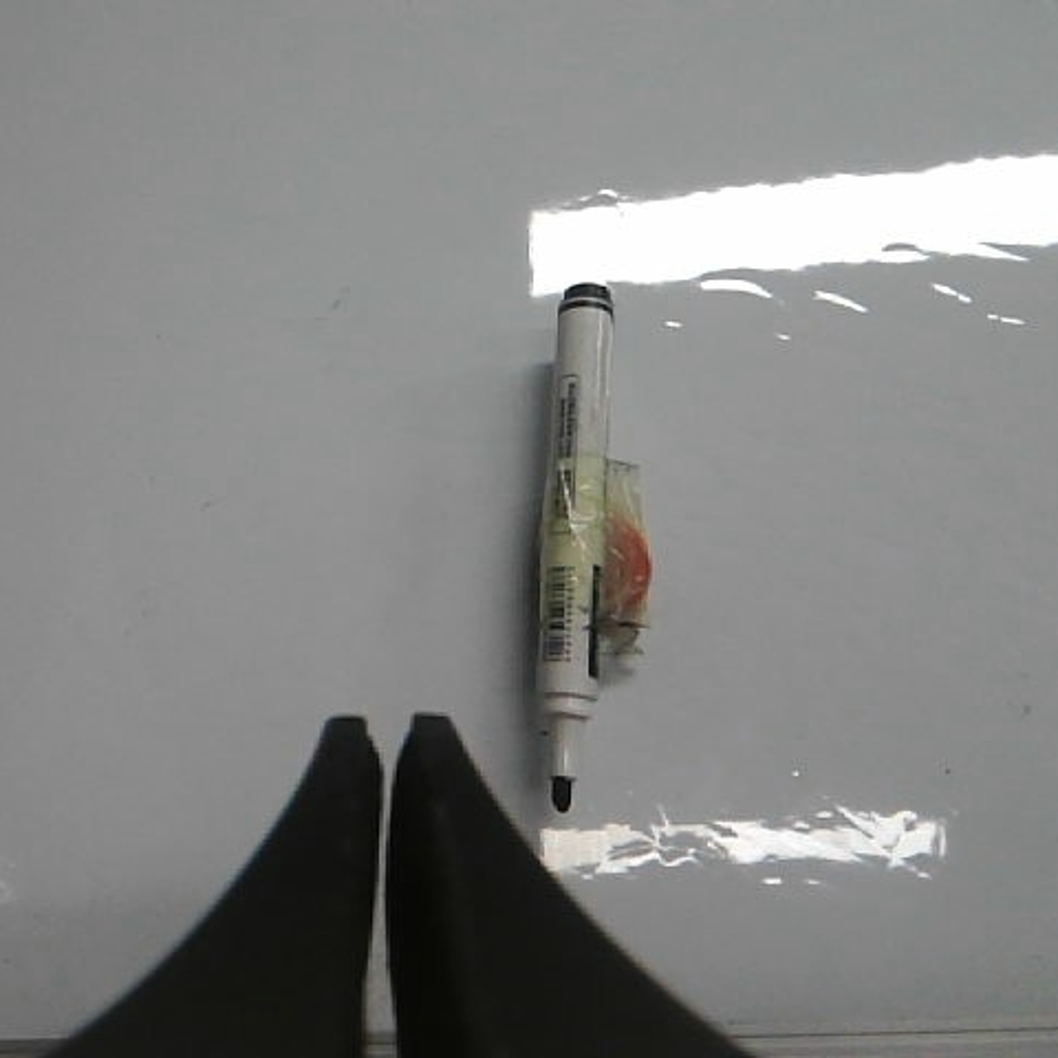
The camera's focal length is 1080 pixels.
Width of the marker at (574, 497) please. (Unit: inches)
About 0.6 inches.
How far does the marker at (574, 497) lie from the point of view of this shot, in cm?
About 26.9 centimetres.
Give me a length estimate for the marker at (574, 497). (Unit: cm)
About 13.3 centimetres.
